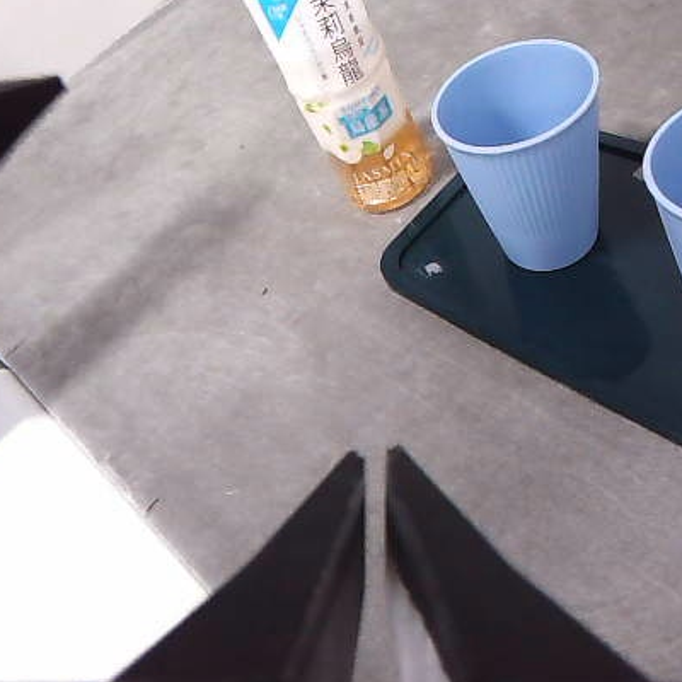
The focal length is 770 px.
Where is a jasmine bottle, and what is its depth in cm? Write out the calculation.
Pixel: (333, 55)
Edges: (281, 69), (371, 24)
Apparent size = √((371 − 281)² + (69 − 24)²) = 101 px
Real size ≈ 5.7 cm
Distance = focal length × real size / apparent size = 770 × 5.7 / 101 = 43.5 cm
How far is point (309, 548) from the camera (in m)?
0.090
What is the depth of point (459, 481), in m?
0.383
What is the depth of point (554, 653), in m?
0.070
